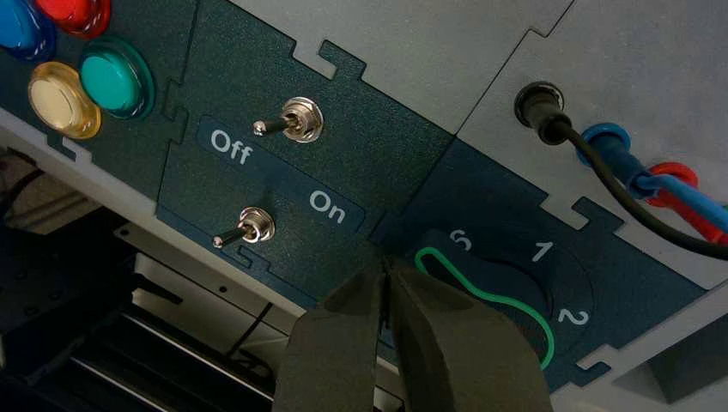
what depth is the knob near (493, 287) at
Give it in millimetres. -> 123 mm
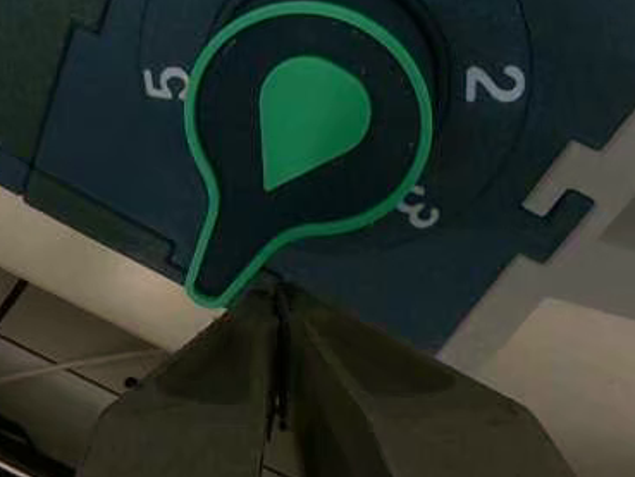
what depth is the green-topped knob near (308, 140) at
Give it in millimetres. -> 121 mm
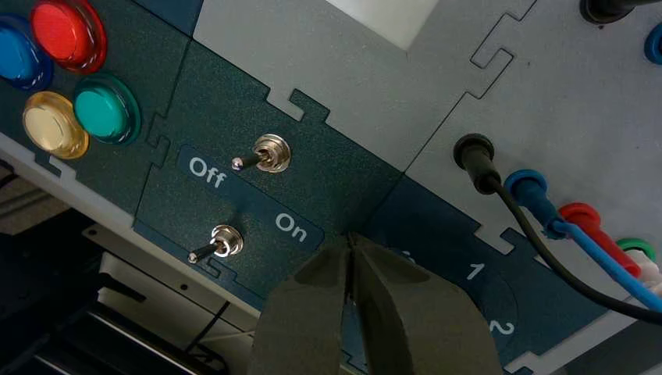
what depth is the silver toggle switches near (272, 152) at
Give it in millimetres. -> 134 mm
